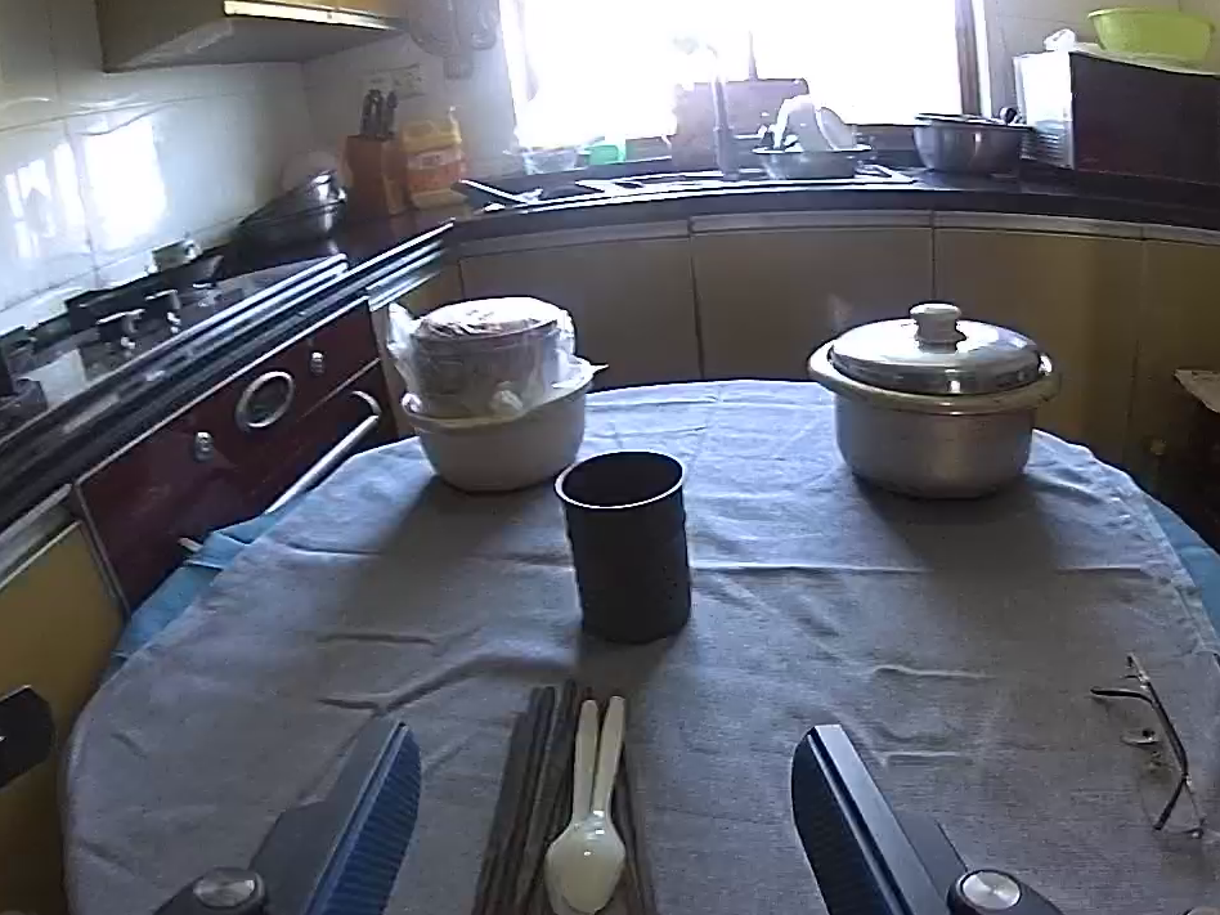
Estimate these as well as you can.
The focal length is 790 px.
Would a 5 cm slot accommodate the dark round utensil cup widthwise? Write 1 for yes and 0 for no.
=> 0
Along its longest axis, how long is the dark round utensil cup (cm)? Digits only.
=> 12.8
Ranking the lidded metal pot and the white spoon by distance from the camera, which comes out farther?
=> lidded metal pot
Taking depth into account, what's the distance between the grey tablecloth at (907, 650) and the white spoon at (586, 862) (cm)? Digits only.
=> 24.6
